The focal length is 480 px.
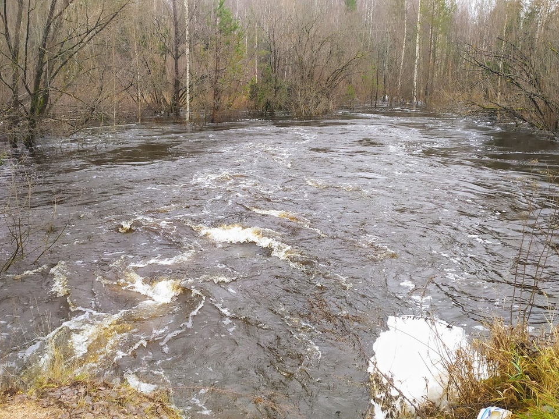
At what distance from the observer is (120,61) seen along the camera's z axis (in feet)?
70.2

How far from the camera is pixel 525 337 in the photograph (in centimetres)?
396

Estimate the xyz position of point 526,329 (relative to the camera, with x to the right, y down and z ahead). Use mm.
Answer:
(2034, 994, 4047)

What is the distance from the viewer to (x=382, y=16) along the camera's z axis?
51229 mm

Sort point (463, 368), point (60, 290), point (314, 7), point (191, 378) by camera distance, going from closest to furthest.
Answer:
1. point (463, 368)
2. point (191, 378)
3. point (60, 290)
4. point (314, 7)

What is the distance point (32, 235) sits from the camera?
7.94 metres

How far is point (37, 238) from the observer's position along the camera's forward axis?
7.87 meters

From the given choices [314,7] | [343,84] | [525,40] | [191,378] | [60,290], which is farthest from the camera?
[314,7]

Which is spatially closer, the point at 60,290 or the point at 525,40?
the point at 60,290

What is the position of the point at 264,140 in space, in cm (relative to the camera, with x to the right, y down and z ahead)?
(-58, -264, 1821)

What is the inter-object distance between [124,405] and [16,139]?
13.8 metres

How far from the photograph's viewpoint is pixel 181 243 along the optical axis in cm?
800

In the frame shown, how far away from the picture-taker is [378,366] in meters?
4.64

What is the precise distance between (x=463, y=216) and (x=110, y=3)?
12838 millimetres

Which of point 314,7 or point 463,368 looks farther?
point 314,7

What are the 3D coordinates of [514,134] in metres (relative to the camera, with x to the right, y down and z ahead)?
(9.84, -3.17, 20.52)

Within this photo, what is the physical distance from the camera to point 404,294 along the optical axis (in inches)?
249

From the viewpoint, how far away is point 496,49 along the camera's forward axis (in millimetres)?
22518

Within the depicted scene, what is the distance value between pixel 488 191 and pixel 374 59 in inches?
1162

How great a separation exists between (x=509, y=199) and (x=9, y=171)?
41.2 ft

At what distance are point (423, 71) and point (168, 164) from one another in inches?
1206

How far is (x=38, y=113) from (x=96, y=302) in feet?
35.3

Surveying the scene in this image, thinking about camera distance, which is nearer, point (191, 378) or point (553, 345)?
point (553, 345)
